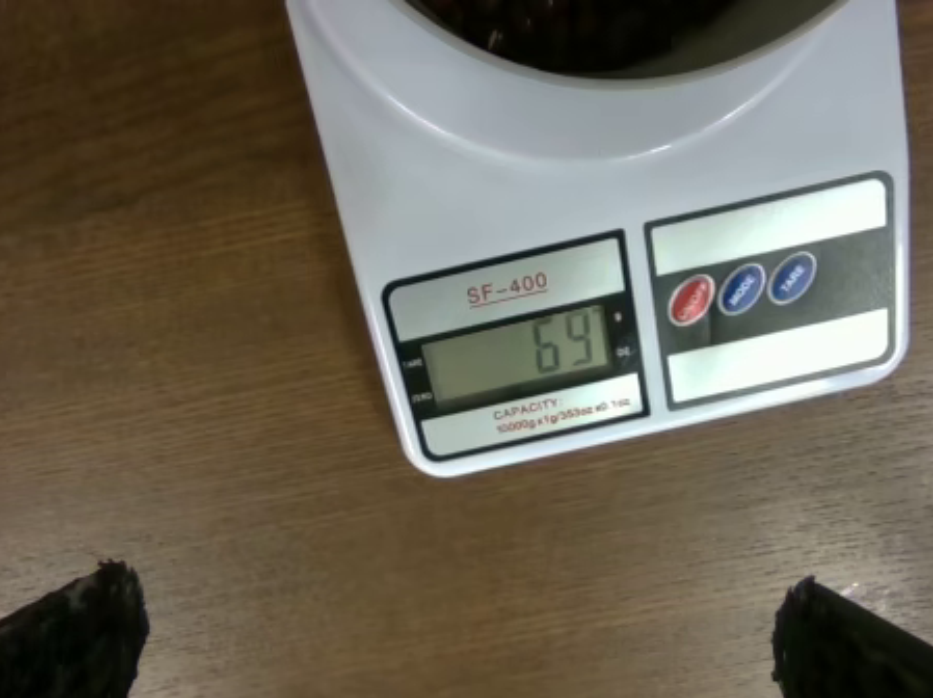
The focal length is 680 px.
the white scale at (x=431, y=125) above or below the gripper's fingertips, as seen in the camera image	above
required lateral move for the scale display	right
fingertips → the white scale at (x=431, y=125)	0.123 m
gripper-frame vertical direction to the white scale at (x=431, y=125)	up
